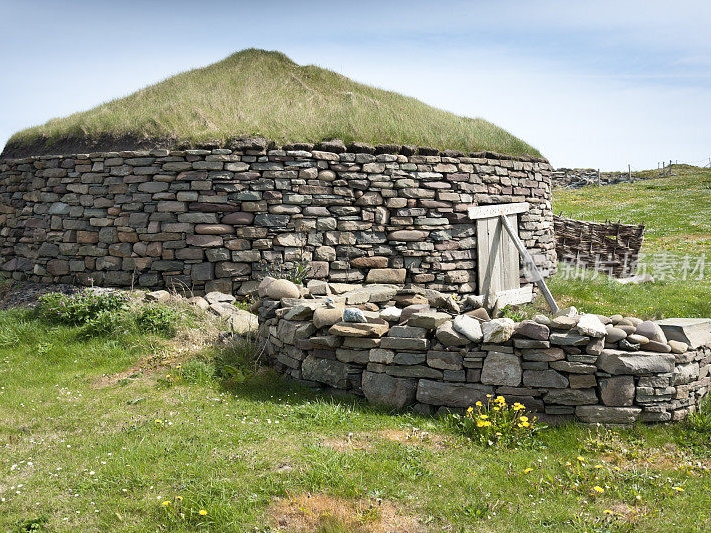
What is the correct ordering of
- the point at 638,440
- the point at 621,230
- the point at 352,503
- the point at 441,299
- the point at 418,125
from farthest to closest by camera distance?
the point at 621,230
the point at 418,125
the point at 441,299
the point at 638,440
the point at 352,503

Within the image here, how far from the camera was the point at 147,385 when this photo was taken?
646 cm

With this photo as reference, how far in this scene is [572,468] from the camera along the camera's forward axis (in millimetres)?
4502

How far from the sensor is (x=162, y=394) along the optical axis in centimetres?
617

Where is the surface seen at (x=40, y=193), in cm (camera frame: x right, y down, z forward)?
(-604, -140, 1070)

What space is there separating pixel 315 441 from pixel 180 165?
21.3 ft

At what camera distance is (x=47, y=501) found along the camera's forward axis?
13.2 ft

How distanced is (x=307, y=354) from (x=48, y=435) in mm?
2669

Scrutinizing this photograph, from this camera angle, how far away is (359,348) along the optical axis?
5963 mm

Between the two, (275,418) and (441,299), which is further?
(441,299)

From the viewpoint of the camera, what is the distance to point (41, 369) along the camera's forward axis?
709cm

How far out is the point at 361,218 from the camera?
10.1m

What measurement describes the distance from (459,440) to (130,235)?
7.26 meters

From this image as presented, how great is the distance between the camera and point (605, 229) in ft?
55.8

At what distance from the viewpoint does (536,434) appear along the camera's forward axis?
203 inches

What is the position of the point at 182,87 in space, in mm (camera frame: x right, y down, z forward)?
(-3976, -4113, 12880)

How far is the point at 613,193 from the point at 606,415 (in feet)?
117

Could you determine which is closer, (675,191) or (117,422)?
(117,422)

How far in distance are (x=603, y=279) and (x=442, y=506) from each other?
11.9m

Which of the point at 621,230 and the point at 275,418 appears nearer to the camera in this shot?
the point at 275,418

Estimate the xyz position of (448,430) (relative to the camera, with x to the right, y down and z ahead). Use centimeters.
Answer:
(85, 151, 520)

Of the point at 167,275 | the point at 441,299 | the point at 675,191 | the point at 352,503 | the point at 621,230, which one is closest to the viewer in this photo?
the point at 352,503

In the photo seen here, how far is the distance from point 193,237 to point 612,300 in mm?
8625
